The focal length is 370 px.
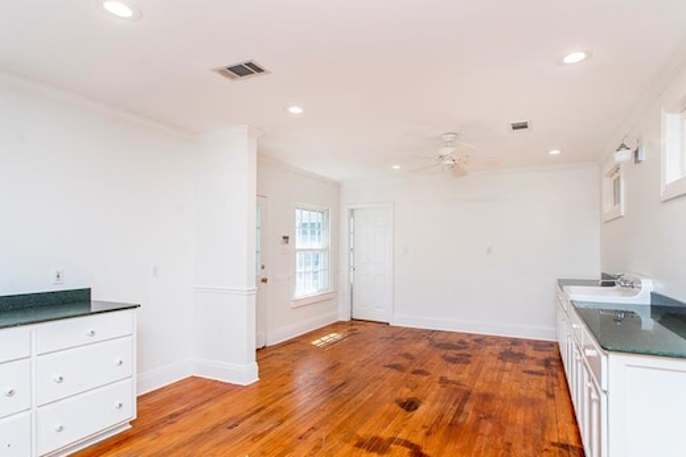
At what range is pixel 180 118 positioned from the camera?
3.60 meters

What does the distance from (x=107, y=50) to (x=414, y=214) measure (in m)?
4.65

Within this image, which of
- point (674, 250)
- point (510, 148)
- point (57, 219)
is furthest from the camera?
point (510, 148)

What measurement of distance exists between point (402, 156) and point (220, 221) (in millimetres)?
2394

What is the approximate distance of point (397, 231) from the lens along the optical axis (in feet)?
20.7

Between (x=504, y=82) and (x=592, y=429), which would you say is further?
(x=504, y=82)

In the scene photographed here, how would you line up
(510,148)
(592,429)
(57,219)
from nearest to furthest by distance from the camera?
1. (592,429)
2. (57,219)
3. (510,148)

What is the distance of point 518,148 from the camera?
431 cm

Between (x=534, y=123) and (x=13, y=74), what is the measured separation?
4189mm

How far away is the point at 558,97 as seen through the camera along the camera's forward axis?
2.84 meters

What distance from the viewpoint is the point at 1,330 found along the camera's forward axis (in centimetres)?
225

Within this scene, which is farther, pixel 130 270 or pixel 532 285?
pixel 532 285

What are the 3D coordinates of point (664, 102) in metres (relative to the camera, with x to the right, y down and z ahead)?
(2.25, -0.88, 2.44)

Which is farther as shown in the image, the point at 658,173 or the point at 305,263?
the point at 305,263

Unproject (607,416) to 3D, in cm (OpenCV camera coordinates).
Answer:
(125, 89, 161)

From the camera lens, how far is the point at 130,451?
2.56 metres

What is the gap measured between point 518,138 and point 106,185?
4.04 m

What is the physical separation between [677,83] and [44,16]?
12.2 feet

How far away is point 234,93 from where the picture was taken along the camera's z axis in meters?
2.98

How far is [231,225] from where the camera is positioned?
12.7 feet

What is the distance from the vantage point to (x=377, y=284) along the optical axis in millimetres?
6559

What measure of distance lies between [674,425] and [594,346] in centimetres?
47

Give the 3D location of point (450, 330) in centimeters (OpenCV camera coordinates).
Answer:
(173, 164, 572)
